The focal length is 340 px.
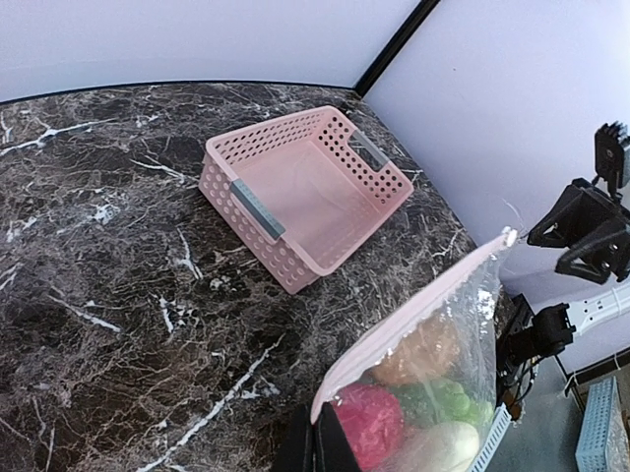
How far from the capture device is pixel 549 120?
592 mm

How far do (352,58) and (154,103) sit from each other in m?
0.543

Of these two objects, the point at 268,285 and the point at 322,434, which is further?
the point at 268,285

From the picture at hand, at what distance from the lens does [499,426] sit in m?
0.461

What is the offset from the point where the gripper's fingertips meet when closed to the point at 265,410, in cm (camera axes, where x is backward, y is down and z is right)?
(-23.0, 12.8, -4.6)

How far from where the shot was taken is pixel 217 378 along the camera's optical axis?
31.8cm

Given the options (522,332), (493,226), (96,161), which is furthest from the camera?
(493,226)

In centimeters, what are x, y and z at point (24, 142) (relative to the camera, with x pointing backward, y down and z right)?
(-32.8, -12.7, -37.6)

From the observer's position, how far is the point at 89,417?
0.764ft

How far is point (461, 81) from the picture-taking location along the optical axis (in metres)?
0.721

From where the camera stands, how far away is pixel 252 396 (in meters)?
0.325

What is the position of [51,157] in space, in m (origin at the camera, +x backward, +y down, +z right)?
(-0.341, -0.103, -0.328)

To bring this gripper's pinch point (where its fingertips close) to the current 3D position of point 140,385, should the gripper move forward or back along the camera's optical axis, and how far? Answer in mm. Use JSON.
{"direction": "forward", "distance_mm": 182}

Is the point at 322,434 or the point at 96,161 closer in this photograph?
the point at 322,434

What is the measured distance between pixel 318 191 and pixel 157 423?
1.347 ft

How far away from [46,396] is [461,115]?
3.061 ft

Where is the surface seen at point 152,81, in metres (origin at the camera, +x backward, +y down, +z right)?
(-0.519, -0.281, -0.277)

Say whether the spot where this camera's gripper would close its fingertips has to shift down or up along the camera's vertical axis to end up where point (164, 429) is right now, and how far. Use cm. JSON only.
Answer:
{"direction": "down", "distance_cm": 12.7}

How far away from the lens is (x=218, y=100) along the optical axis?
55.8 cm

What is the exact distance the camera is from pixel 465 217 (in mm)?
810

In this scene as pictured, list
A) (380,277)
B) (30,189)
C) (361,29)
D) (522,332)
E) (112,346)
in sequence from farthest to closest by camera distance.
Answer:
(361,29), (522,332), (380,277), (30,189), (112,346)

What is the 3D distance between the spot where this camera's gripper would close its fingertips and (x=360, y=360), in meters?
0.023

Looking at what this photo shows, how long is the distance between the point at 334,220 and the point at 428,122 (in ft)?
1.598

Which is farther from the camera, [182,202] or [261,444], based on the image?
[182,202]

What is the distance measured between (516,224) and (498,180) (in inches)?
4.59

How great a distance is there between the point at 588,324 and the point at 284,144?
0.624 metres

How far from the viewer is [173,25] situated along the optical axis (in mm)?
451
